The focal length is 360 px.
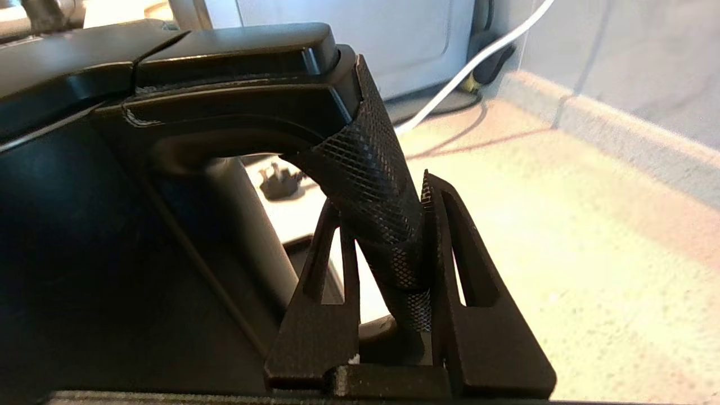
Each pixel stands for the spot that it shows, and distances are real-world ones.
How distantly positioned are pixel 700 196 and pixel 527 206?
16.9 cm

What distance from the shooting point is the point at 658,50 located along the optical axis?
14.65 inches

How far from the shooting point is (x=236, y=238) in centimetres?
11.3

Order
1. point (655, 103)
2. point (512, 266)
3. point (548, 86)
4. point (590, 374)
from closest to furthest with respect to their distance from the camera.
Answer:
point (590, 374)
point (512, 266)
point (655, 103)
point (548, 86)

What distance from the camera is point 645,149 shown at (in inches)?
15.79

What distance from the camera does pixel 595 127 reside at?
1.471 ft

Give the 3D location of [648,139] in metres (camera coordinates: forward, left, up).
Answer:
(0.396, -0.316, 0.070)

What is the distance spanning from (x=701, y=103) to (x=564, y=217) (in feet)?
0.56

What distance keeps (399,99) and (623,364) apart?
454 millimetres

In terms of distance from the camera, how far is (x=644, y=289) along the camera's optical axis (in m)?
0.30

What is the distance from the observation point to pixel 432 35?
528 millimetres

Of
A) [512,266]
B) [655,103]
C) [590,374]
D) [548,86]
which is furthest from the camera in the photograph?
[548,86]

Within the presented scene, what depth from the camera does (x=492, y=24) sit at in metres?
0.55

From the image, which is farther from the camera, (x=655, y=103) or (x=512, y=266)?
(x=655, y=103)

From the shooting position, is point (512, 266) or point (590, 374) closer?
point (590, 374)

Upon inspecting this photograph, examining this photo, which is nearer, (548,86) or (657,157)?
(657,157)

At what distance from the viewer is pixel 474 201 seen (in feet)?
1.31

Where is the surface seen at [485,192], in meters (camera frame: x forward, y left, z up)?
(0.411, -0.140, 0.013)

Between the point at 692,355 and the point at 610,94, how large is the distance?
305 mm

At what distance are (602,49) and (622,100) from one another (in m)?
0.07

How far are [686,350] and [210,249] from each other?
330 millimetres

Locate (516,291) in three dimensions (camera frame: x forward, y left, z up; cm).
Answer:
(30.8, -13.2, -7.5)

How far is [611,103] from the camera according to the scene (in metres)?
0.43
